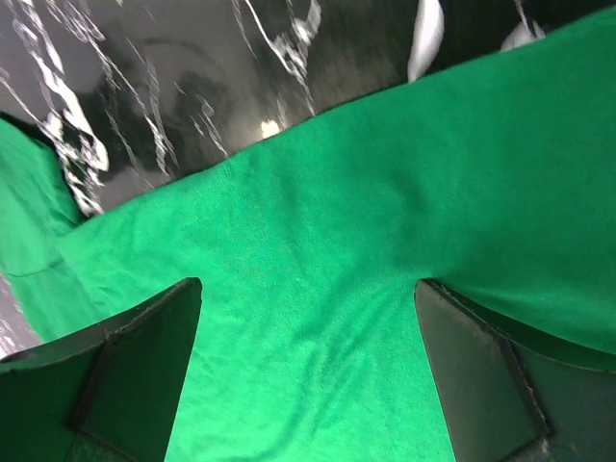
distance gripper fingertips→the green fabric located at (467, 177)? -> 2.8 inches
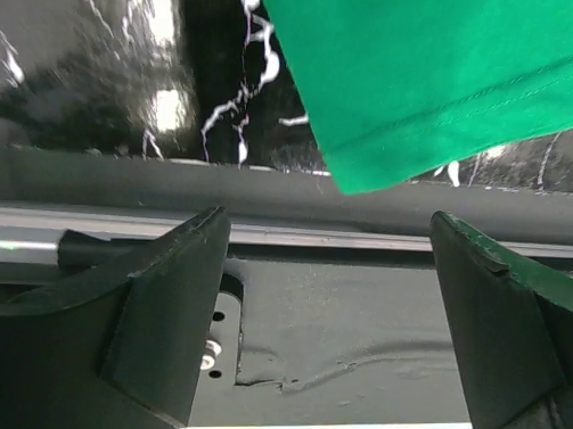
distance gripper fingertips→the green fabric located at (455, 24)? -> 3.0 inches
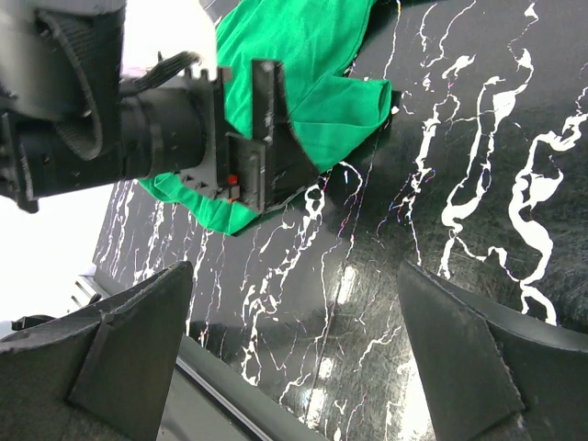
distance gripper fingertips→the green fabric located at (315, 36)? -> 11.0 inches
